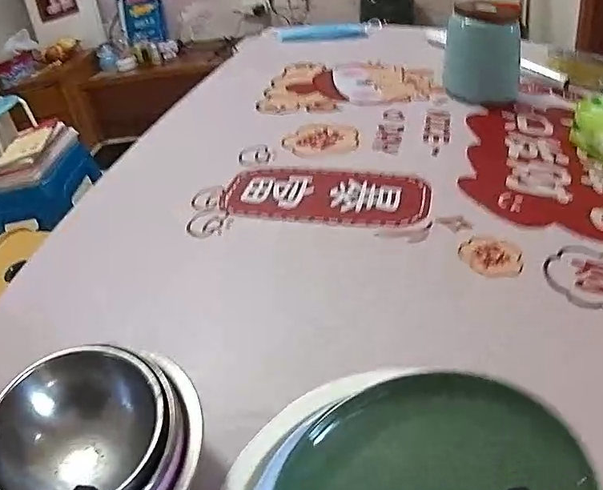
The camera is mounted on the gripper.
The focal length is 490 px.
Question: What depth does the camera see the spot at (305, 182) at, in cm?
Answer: Roughly 51.8cm from the viewpoint.

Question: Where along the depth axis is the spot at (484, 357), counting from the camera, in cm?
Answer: About 32.6cm.

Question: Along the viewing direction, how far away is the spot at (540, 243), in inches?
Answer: About 16.3in.

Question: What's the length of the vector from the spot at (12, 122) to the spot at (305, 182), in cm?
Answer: I get 265.5cm.

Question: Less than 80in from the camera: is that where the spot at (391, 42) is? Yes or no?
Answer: yes

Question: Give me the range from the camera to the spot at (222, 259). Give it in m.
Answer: Maybe 0.437m.

